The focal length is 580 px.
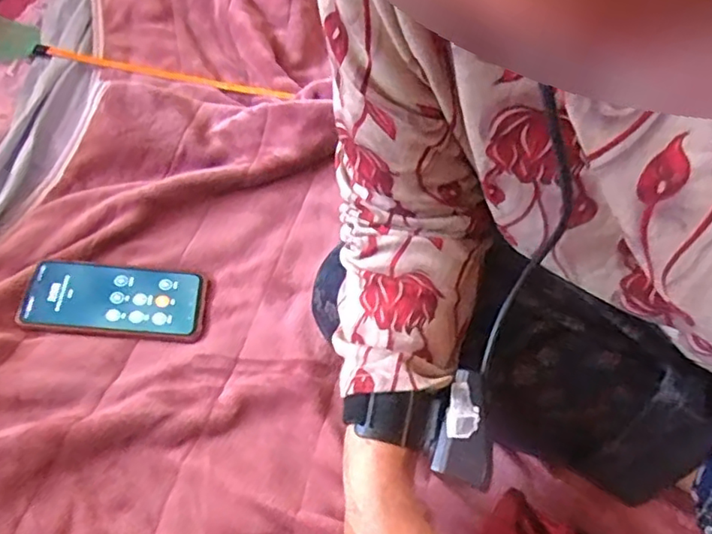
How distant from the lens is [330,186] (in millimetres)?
673

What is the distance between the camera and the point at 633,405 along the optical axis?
44.0 centimetres

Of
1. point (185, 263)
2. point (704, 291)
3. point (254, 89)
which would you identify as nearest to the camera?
point (704, 291)

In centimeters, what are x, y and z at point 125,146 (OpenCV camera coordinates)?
(-25.9, -13.5, 63.0)

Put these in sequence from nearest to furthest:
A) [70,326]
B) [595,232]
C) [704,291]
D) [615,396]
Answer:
[704,291], [595,232], [615,396], [70,326]

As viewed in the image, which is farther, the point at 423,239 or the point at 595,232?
the point at 423,239

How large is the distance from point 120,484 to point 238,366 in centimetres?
13.8

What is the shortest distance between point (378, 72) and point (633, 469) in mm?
348

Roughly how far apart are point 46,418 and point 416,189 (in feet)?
1.109

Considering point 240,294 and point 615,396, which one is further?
point 240,294

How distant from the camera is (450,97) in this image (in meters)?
0.291

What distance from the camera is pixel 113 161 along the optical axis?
62.1 cm

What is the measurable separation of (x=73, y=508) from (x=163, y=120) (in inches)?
16.85

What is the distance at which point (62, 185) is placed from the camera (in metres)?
0.600

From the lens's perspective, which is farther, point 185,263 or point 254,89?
point 254,89

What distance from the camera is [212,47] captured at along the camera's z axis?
799 millimetres

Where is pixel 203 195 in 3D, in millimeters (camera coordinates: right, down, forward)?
(-170, -79, 630)

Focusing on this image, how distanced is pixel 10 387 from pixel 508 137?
1.388 ft

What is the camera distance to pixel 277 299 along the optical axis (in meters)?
0.561

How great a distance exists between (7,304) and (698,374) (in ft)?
1.868

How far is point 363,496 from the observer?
0.343 m

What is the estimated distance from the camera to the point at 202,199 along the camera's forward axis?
62.8cm

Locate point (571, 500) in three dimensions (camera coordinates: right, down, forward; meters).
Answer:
(0.167, 0.182, 0.468)
